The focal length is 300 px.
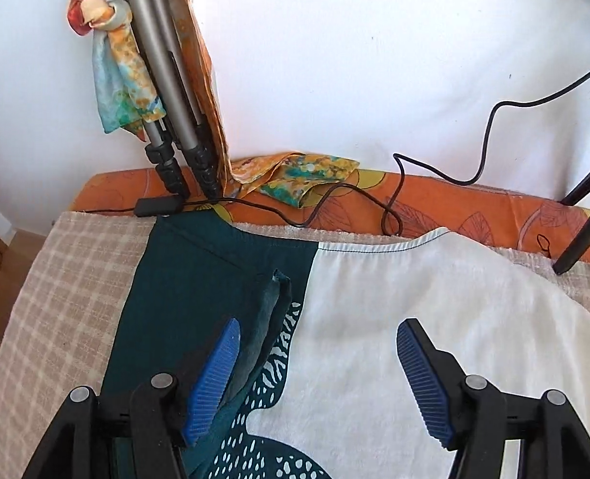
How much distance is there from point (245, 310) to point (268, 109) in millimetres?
181

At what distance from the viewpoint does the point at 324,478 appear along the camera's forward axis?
0.142 metres

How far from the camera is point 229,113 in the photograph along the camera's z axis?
10.86 inches

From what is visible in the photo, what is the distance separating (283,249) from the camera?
247mm

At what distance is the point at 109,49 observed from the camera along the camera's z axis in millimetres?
157

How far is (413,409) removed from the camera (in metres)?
0.158

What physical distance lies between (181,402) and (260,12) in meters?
0.247

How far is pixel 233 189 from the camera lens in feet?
0.958

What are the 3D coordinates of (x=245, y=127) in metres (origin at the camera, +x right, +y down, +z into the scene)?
(-0.052, -0.114, 0.287)

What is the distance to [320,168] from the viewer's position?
0.290 m

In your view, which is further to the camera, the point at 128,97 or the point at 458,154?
the point at 458,154

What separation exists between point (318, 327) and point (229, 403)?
83mm

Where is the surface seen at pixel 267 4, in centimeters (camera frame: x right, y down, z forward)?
(-2.4, -17.9, 17.5)

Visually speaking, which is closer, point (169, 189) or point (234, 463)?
point (234, 463)

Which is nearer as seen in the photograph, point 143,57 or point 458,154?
point 143,57

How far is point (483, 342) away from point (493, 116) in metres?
0.179

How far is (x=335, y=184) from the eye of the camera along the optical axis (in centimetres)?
28.5

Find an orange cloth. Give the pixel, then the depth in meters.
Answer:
(459, 202), 0.256 meters
